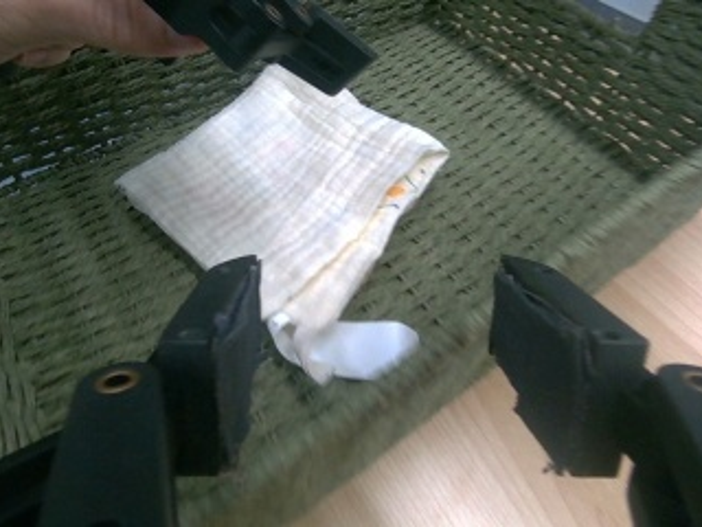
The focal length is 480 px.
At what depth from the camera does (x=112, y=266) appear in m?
0.262

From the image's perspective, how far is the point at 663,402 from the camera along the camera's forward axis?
0.064 metres

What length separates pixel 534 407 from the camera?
86 mm

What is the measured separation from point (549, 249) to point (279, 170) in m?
0.162

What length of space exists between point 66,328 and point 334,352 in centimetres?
14.0

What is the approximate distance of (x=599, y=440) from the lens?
0.074m

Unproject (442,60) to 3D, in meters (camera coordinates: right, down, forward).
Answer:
(0.070, -0.157, 0.371)

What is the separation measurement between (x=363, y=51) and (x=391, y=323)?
120mm

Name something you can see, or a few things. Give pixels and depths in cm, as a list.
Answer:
- white tag (356,350): 22.3 cm
- wooden table (488,471): 21.3 cm
- cloth (290,187): 27.3 cm

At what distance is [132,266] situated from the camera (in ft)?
0.861

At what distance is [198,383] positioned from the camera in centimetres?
7.1

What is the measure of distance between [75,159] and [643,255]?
1.155ft

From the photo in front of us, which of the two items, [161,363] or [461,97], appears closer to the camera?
[161,363]

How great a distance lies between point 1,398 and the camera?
0.629 feet

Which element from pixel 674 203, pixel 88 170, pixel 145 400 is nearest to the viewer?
pixel 145 400

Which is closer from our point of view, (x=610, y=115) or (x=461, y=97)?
(x=610, y=115)

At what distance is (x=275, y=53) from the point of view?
15.7 cm

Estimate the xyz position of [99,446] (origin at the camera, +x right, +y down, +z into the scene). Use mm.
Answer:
(-30, 22, 56)
